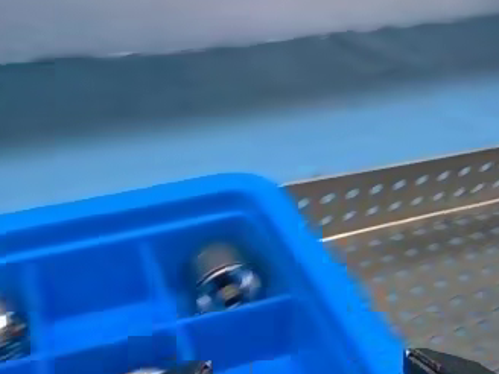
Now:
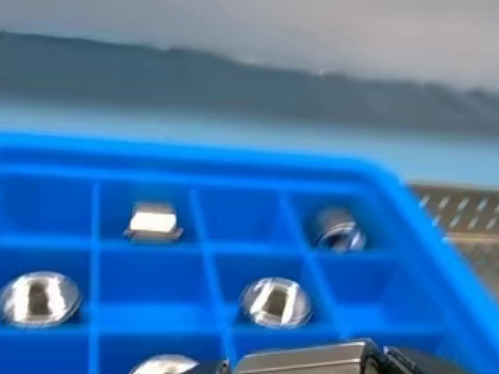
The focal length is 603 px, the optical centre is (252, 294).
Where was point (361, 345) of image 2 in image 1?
on the gripper
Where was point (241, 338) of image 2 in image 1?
out of view
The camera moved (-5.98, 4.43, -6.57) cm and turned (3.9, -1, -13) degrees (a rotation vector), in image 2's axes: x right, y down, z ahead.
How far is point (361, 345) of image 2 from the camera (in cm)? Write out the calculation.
Match in image 1: it moves with the camera, so can't triangulate
Depth ~ 9.2 cm
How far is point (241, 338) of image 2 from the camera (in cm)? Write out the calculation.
Match in image 1: out of view, so can't triangulate
Depth ~ 23.8 cm
